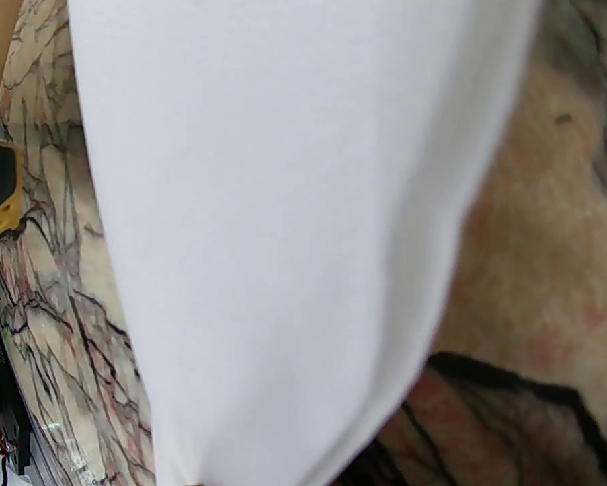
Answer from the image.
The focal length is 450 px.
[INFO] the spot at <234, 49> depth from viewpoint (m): 0.081
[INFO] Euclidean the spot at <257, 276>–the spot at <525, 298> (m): 0.048
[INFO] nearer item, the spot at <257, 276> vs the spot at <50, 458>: spot at <257, 276>
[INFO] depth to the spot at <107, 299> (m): 0.171
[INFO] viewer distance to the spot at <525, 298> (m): 0.068
